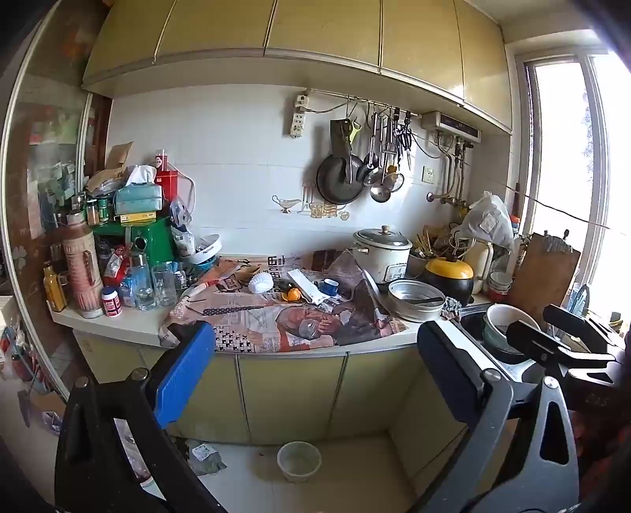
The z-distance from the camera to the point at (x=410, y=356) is 761 mm.
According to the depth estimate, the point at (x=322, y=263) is 1152 mm from the camera.
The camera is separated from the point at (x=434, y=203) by 1186 mm.
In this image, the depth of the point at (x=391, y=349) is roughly 725 mm.
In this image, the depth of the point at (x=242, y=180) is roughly 977 mm.
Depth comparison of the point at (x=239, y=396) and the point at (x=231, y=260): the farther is the point at (x=231, y=260).
